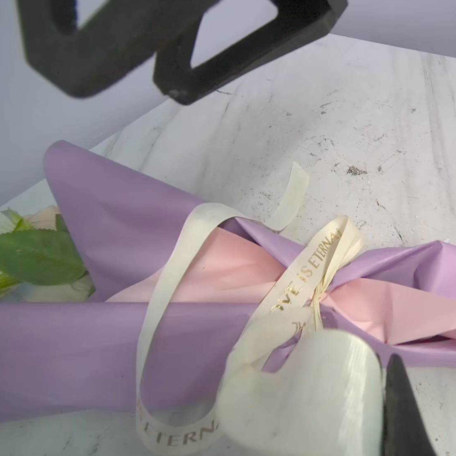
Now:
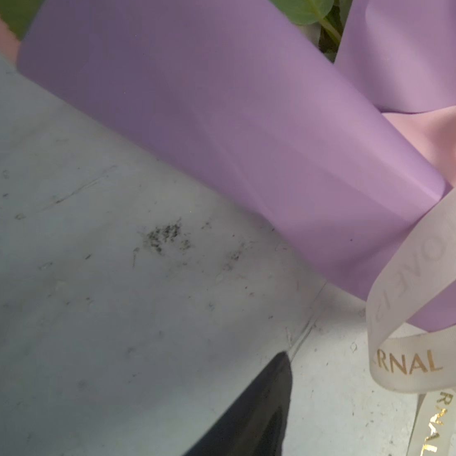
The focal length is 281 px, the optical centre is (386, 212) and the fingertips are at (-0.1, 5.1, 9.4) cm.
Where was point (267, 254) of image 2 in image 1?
[120, 429]
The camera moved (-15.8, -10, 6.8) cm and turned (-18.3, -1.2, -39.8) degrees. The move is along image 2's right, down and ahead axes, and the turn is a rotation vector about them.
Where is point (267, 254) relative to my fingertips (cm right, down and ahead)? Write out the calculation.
Same point in image 1: (120, 429)
Lens distortion: small
With the camera's turn undone = (120, 429) rotated by (18.3, 1.2, 39.8) degrees = (108, 129)
Parallax in x = 108 - 267 = -159 px
Pixels from centre = 108 - 386 = -278 px
Depth = (focal length × move right - pixels from centre × move ahead) / parallax = (281 × (-15.8) - (-278) × 6.8) / (-159) = (-4439.8 - (-1890.4)) / (-159) = -2549.4 / (-159) = 16.0 cm
Right of the camera = (x - centre x) × depth / focal length = (267 - 386) × 16.0 / 281 = -6.8 cm
Down from the camera = (y - centre y) × depth / focal length = (254 - 212) × 16.0 / 281 = 2.4 cm
Offset = (right, down, depth) - fingertips = (-6.8, 2.4, 16.0) - (-0.1, 5.1, 9.4) = (-6.7, -2.7, 6.6) cm
Between the fingers? no
